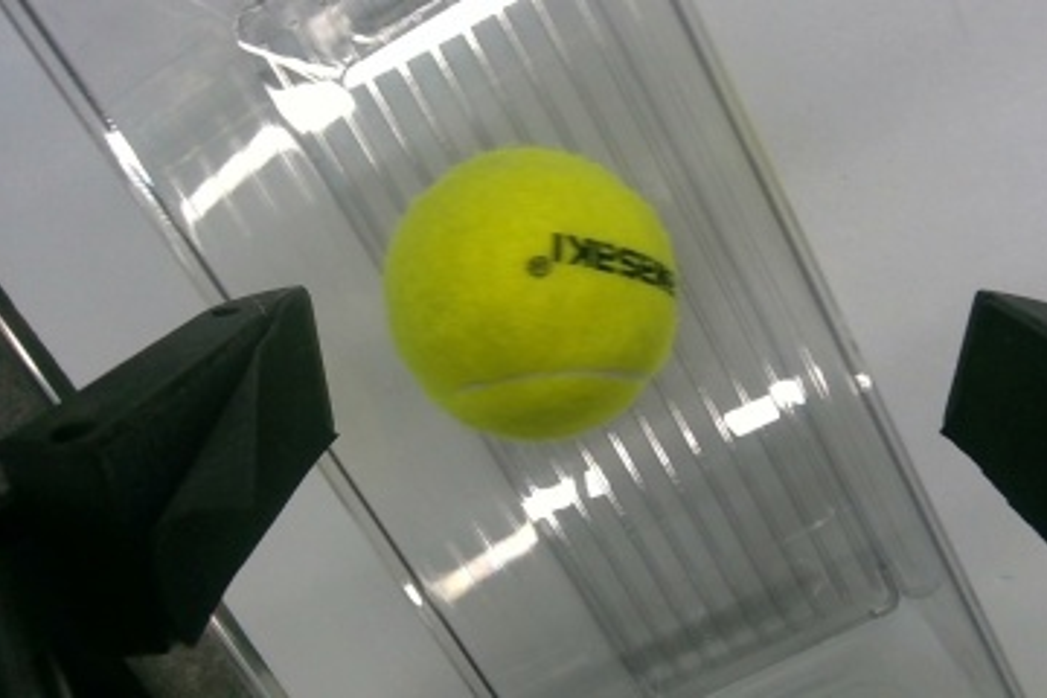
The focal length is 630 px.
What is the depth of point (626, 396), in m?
0.136
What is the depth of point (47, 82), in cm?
17.3
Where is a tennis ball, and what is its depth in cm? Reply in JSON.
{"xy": [533, 292], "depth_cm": 11.6}
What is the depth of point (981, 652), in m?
0.207
